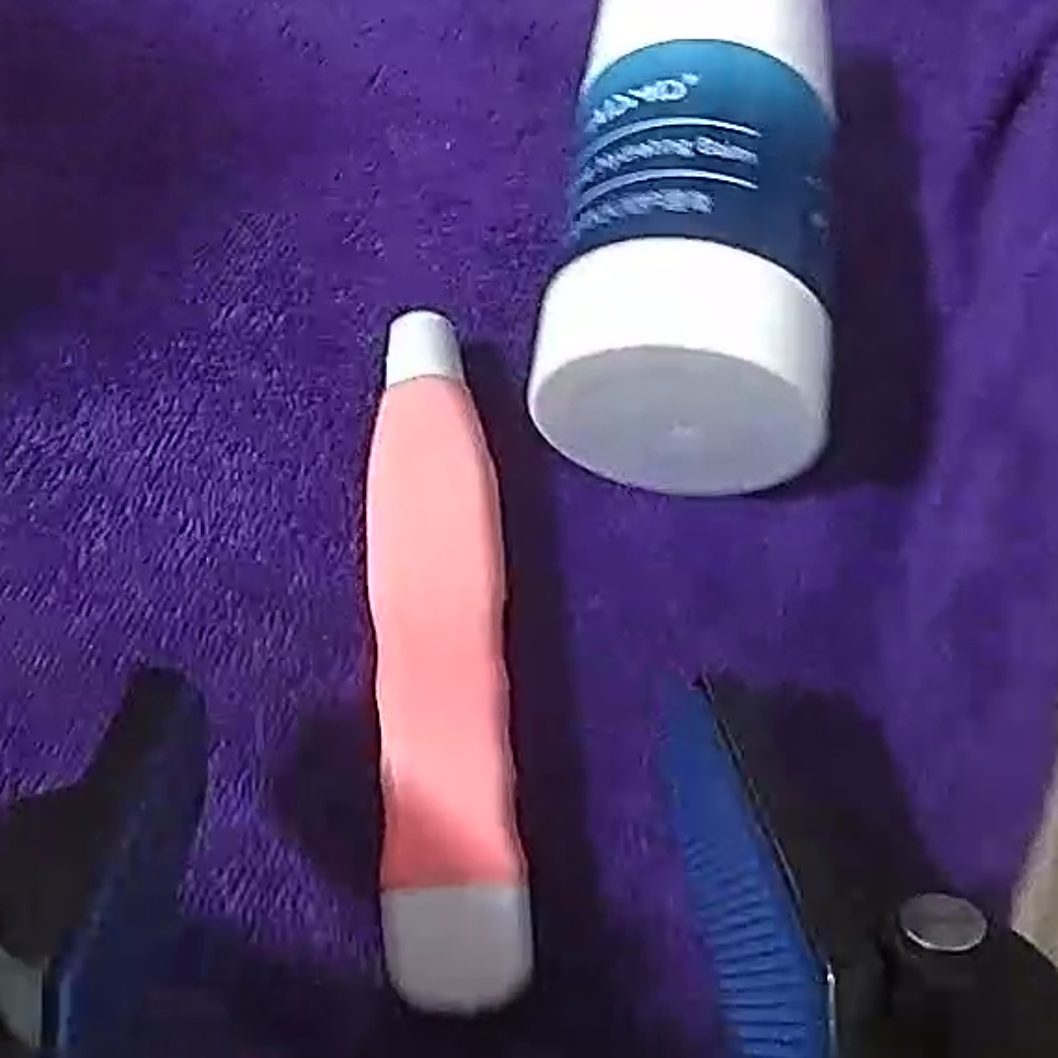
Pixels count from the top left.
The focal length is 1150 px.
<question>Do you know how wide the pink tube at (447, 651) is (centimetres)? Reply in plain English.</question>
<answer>Width-wise, the pink tube at (447, 651) comes in at 1.5 cm.</answer>
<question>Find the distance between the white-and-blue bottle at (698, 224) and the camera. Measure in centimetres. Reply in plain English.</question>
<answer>The white-and-blue bottle at (698, 224) sits 12.7 cm from the camera.</answer>
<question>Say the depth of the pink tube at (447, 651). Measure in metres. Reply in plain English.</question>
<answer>The pink tube at (447, 651) sits 0.129 m from the camera.</answer>
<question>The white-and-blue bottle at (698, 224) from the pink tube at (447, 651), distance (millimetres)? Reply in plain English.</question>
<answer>Measured in 3D, the distance from the white-and-blue bottle at (698, 224) to the pink tube at (447, 651) is 57 mm.</answer>
